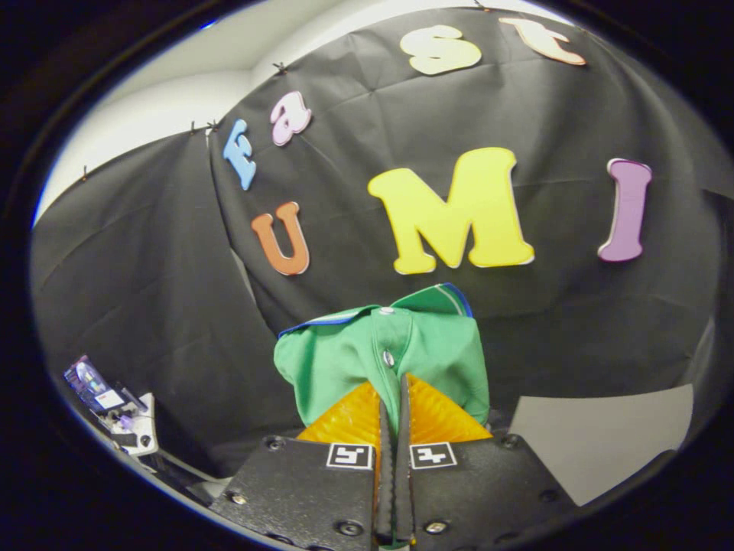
Query: what depth is the green shirt near (391, 353) at
Result: Approx. 14.1 cm
Query: what depth is point (522, 307) at
Result: Approx. 52.9 cm
Query: what depth is point (423, 174) at
Result: Approx. 51.6 cm
Query: what depth is point (266, 337) at
Result: Approx. 110.1 cm
Query: what depth is point (583, 201) at
Result: Approx. 33.4 cm
Query: what depth is point (556, 390) at
Result: Approx. 56.9 cm
Query: distance from the green shirt near (391, 353) to point (556, 390)?
Result: Approx. 86.6 cm
Query: Give me the range from the camera to point (517, 190).
Result: Approx. 41.7 cm
